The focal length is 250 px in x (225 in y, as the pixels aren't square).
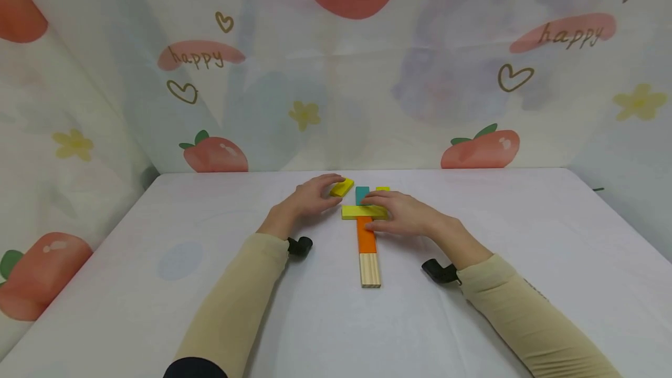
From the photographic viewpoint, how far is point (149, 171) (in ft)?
2.215

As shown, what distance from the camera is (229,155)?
24.27 inches

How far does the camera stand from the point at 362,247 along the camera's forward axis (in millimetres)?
447

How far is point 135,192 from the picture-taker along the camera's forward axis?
60.4cm

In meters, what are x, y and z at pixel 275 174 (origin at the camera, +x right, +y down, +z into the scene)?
(-0.122, -0.041, 0.635)

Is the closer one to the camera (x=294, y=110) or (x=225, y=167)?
(x=294, y=110)

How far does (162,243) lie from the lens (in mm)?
490

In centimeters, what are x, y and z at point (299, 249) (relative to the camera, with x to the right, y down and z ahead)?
(-4.1, 11.3, 43.3)

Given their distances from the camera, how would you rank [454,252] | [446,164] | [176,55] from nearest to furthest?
[454,252] < [176,55] < [446,164]

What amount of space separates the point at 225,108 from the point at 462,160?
0.536 metres

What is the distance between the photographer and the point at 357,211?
508 mm

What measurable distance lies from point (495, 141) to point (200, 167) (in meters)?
0.690

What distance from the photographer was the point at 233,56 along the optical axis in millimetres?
443

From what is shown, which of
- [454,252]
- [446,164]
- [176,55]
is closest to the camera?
[454,252]

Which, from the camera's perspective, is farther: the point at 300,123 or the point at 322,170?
the point at 322,170

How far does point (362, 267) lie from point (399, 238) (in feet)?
0.336

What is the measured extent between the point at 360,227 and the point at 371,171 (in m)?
0.182

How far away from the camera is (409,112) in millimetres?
500

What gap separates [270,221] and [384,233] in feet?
0.701

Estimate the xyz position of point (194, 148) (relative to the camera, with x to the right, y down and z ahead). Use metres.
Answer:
(-0.308, -0.108, 0.606)

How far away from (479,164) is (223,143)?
59.7cm

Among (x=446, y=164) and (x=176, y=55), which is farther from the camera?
(x=446, y=164)

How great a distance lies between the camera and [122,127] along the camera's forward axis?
573 mm
